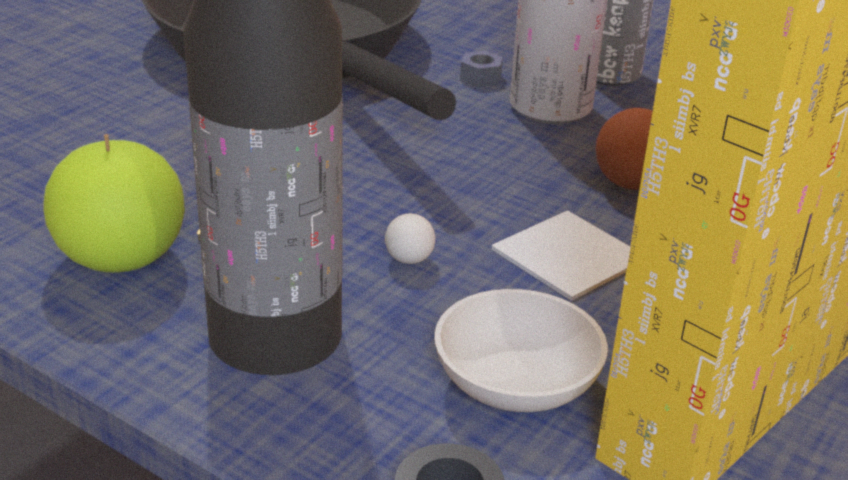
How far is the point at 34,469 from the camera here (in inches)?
73.18

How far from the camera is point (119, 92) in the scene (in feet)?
2.953

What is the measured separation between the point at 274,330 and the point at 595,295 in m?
0.206

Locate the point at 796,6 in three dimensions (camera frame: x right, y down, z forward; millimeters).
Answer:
(133, -83, 406)

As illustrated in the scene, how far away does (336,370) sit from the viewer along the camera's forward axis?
62.4 centimetres

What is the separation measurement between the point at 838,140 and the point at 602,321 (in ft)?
0.700

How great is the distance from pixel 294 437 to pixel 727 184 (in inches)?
10.07

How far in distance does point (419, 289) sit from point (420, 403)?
0.104m

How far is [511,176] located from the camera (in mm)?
812

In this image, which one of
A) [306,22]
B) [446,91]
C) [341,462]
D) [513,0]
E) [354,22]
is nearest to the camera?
[306,22]

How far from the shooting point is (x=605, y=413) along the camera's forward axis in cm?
55.5

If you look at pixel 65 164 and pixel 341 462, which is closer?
pixel 341 462

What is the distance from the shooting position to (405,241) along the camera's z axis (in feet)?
2.277

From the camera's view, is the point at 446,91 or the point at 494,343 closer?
the point at 494,343

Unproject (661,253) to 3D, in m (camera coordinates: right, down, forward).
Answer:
(0.103, 0.006, 0.492)

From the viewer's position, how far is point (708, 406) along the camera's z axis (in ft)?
1.674

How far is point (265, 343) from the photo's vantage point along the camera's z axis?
0.607 m

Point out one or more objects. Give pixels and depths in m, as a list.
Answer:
- tile (566, 254): 0.724 m
- ball (410, 238): 0.694 m
